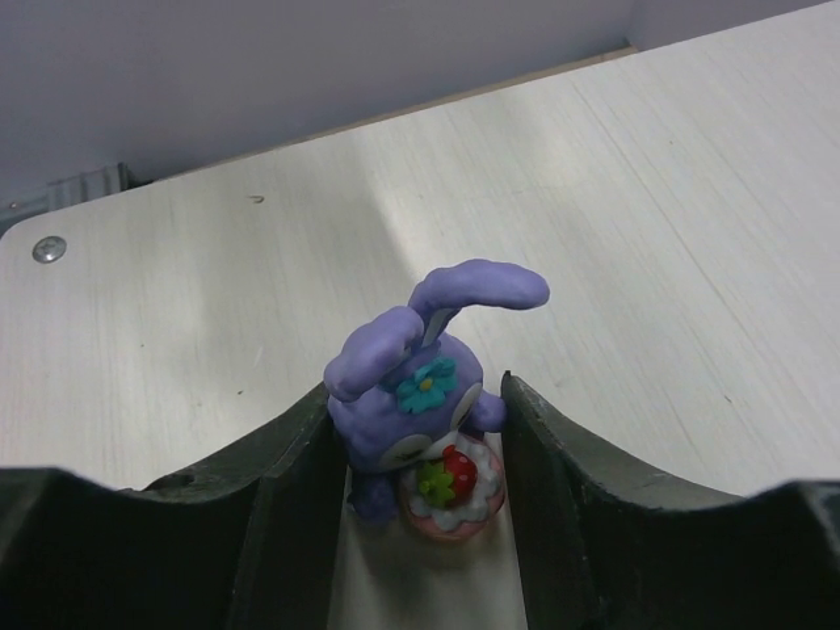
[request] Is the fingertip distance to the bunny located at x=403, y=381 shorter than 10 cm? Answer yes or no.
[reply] Yes
